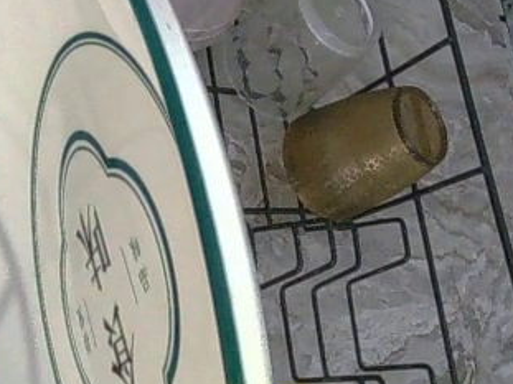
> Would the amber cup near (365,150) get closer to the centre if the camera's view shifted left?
No
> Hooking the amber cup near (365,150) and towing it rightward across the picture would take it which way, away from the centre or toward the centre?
Away from the centre
